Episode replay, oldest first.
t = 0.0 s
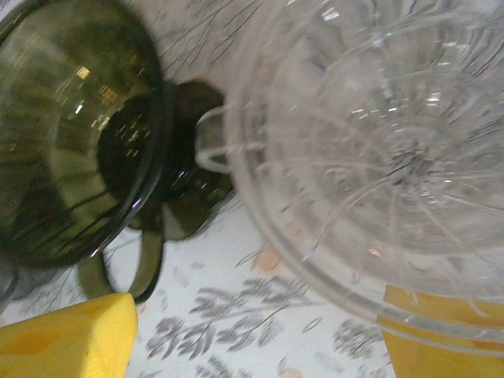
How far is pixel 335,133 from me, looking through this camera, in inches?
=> 6.1
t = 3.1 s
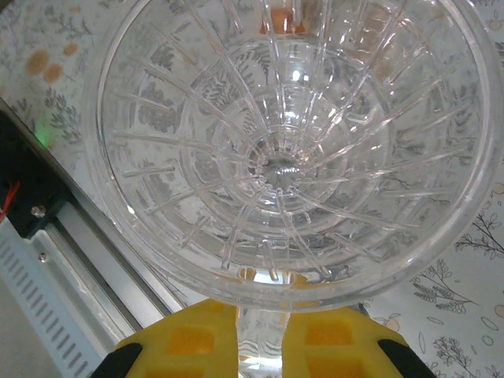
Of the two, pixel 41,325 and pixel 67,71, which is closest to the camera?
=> pixel 41,325
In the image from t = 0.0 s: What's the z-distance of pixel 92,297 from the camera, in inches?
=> 4.2
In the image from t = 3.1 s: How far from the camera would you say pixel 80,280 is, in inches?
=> 12.2
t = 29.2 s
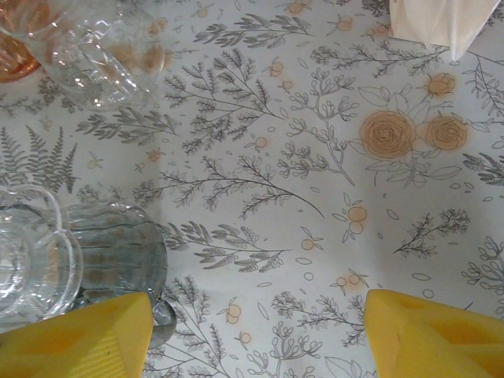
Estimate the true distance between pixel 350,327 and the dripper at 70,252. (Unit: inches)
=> 7.1
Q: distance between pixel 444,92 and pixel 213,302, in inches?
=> 9.3
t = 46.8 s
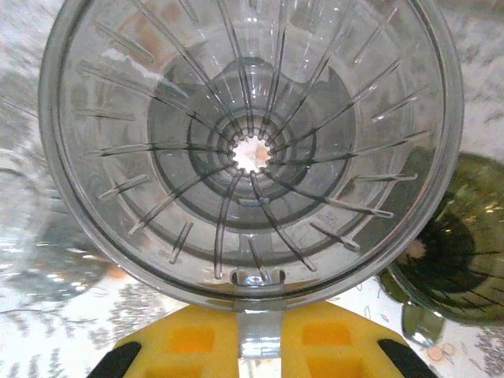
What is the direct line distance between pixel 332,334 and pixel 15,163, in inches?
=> 15.3
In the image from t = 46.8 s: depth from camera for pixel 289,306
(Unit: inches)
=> 2.9
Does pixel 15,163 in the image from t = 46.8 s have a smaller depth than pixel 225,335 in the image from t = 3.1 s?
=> No.
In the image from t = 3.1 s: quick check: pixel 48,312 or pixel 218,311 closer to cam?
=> pixel 218,311
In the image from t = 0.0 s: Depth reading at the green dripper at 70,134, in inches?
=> 5.9
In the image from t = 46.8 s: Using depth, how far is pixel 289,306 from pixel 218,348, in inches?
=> 0.8
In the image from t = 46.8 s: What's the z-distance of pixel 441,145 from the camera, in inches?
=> 3.1
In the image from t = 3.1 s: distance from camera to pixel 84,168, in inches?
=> 13.6
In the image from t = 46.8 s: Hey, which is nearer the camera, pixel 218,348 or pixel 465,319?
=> pixel 218,348
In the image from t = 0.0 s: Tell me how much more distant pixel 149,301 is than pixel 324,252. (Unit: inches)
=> 1.3
